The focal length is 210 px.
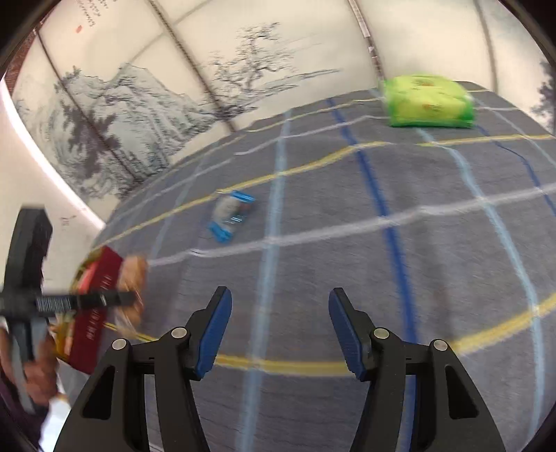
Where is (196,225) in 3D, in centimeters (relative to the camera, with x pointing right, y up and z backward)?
(-11.1, 1.4, -27.3)

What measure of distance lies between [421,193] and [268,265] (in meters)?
0.149

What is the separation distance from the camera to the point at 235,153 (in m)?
0.386

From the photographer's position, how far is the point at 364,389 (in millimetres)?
89

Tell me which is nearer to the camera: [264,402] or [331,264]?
[264,402]

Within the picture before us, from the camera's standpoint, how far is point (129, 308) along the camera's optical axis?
0.163 meters

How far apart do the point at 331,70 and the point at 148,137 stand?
2.156 feet

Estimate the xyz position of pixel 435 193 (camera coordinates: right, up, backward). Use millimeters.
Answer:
(136, 37, -147)

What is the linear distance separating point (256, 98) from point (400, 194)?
1.826 ft

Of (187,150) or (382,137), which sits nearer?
(382,137)

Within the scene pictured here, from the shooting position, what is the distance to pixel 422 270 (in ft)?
0.385

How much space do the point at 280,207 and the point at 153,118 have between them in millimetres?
678

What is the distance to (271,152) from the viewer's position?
12.45 inches

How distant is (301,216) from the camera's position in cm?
19.9

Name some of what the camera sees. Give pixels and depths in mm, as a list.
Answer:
- small blue packet (231, 216): 227 mm

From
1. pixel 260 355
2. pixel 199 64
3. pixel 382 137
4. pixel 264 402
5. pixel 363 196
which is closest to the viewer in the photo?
pixel 264 402

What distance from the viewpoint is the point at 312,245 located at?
0.566 feet

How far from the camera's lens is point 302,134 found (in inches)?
12.56
